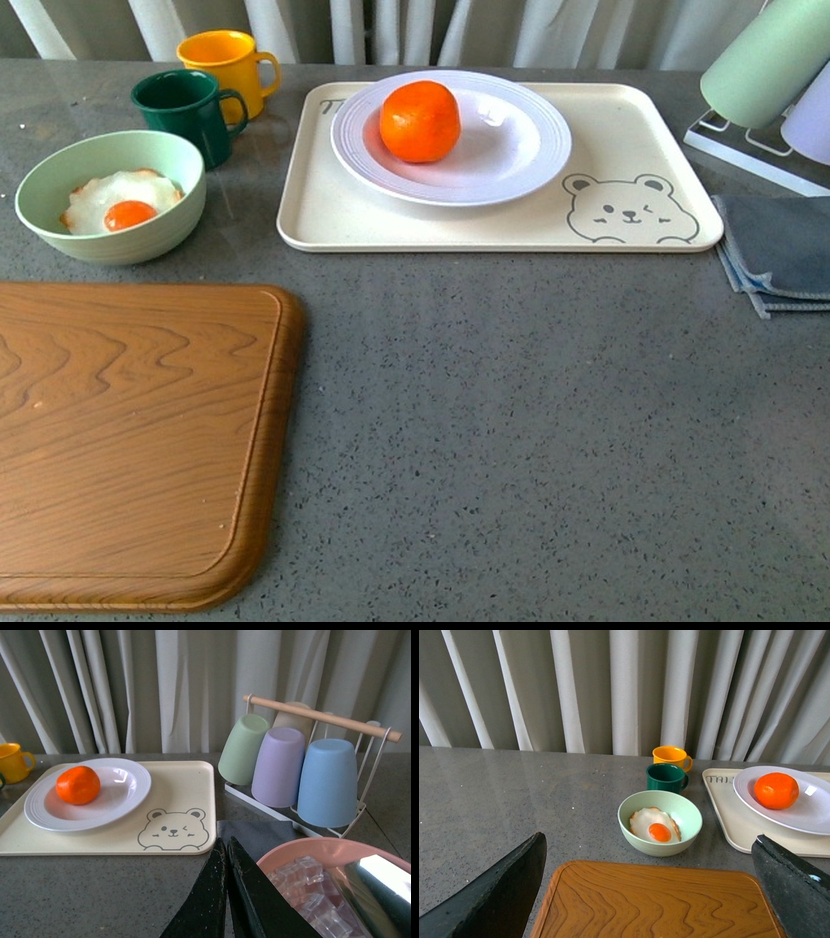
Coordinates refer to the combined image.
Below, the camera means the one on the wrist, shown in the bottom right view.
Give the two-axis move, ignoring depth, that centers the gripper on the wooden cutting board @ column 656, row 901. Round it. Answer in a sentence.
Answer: It needs 3 centimeters right and 21 centimeters down.
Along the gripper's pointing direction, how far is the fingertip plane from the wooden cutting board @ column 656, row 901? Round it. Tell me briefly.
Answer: 13 centimeters in the pointing direction.
